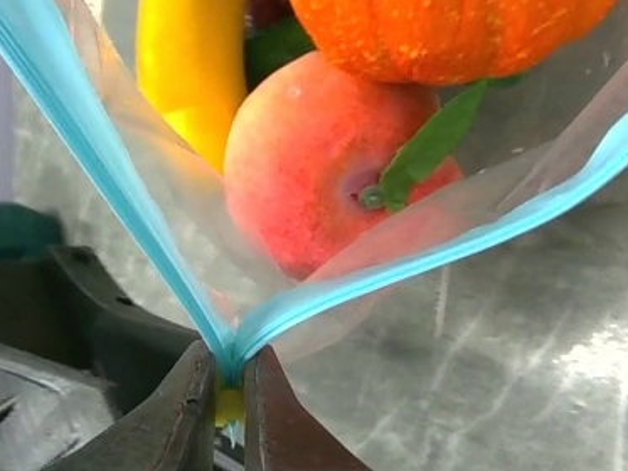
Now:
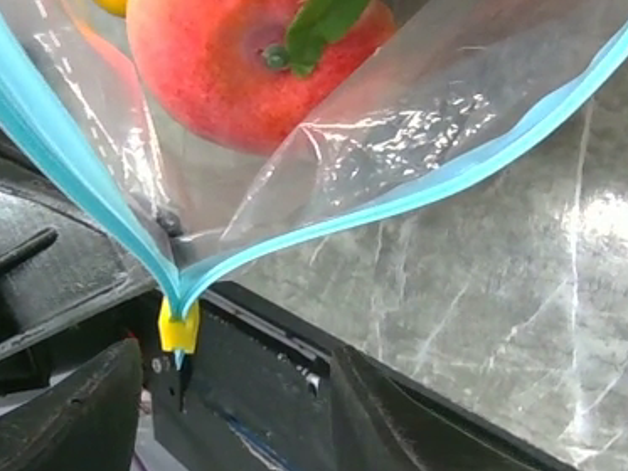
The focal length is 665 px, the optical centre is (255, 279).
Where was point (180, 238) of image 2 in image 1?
moved
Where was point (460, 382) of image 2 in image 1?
out of view
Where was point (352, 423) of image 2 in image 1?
on the gripper
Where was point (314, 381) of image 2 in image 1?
out of view
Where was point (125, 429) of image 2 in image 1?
on the gripper
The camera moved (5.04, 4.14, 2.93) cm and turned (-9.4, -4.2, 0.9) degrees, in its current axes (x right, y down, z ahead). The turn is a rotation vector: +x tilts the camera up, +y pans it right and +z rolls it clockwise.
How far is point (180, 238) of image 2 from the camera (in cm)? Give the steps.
Same point in image 1: it moved, so can't triangulate
Depth by eye ~ 16.1 cm
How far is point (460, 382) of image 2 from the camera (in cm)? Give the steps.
Same point in image 1: out of view, so can't triangulate
Depth by eye ~ 25.7 cm
